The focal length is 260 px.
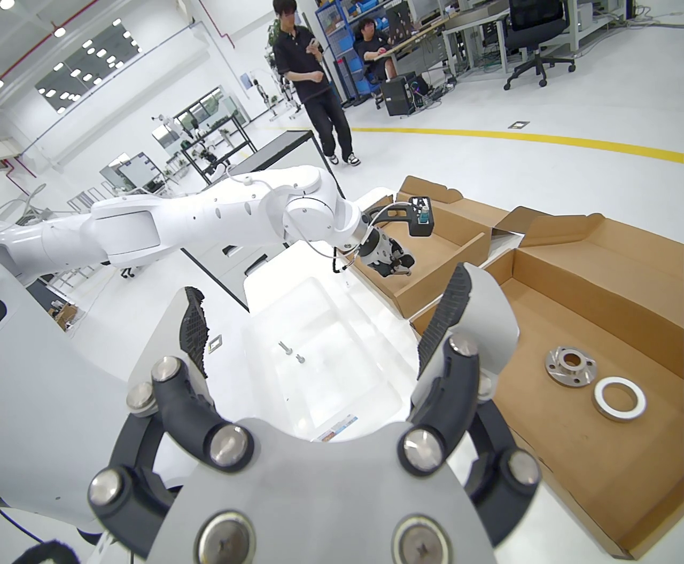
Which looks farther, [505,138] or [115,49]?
[115,49]

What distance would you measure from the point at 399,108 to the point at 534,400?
13.126 ft

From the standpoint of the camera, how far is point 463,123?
2.510 m

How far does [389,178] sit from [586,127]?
1.513m

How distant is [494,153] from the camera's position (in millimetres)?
1941

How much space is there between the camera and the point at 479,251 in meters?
0.478

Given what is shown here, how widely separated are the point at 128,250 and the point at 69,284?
584.9cm

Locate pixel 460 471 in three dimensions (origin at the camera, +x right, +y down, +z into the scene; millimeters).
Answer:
(165, 250, 299)

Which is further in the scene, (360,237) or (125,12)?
(125,12)

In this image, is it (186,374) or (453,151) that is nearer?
(186,374)

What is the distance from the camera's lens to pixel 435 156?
2.330 metres

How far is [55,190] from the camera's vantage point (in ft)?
15.489

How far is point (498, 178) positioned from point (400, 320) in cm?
179.2

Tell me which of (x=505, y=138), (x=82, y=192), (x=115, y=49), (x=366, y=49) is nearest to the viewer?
(x=505, y=138)

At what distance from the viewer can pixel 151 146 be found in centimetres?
493.4

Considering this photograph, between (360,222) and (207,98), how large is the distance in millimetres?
5915

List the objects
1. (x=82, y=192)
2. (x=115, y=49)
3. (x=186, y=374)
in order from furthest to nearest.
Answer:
(x=82, y=192), (x=115, y=49), (x=186, y=374)

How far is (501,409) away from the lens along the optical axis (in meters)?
0.322

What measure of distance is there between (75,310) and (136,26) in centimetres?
496.7

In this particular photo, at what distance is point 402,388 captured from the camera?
15.97 inches

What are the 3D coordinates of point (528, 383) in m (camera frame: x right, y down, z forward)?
(0.273, 0.153, 0.327)

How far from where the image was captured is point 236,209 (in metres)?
0.367

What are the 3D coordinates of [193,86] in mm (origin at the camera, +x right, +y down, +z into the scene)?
(-2539, -3492, 4719)
